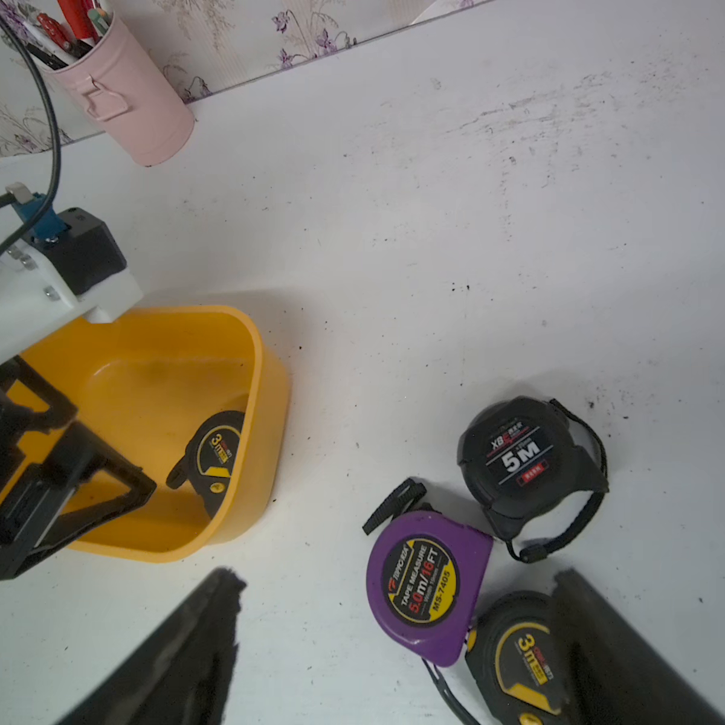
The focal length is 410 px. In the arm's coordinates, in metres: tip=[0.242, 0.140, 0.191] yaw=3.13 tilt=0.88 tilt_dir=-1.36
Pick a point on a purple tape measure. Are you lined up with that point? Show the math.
Purple tape measure: at (428, 557)
Where the gripper would land if it went straight down: (457, 561)
Offset right in the picture ~ -0.017 m
Offset up in the picture ~ 0.002 m
Picture right, in the arm's axes = (cos(yaw), sin(yaw)) = (cos(3.13), sin(3.13)) = (-1.000, 0.012)
Picture up, in the arm's axes = (-sin(yaw), cos(yaw)) = (-0.012, -1.000)
Move = offset right * picture right + offset up * picture up = -0.017 * (-1.000, 0.012) + 0.002 * (-0.012, -1.000) = (0.017, -0.002) m
New position = tip + move = (0.242, 0.140) + (0.017, -0.002) = (0.259, 0.138) m
Distance to move = sqrt(0.017**2 + (-0.002)**2) = 0.017 m
Lined up (within 0.02 m)? 0.017 < 0.02, so yes
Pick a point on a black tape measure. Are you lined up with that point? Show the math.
Black tape measure: at (524, 464)
Where the gripper would land if it went straight down: (457, 561)
Offset right in the picture ~ 0.042 m
Offset up in the picture ~ 0.048 m
Picture right, in the arm's axes = (cos(yaw), sin(yaw)) = (cos(3.13), sin(3.13)) = (-1.000, 0.012)
Picture up, in the arm's axes = (-sin(yaw), cos(yaw)) = (-0.012, -1.000)
Move = offset right * picture right + offset up * picture up = 0.042 * (-1.000, 0.012) + 0.048 * (-0.012, -1.000) = (-0.043, -0.047) m
New position = tip + move = (0.242, 0.140) + (-0.043, -0.047) = (0.199, 0.093) m
Distance to move = sqrt((-0.043)**2 + (-0.047)**2) = 0.064 m
Lined up (within 0.02 m)? 0.064 >= 0.02, so no
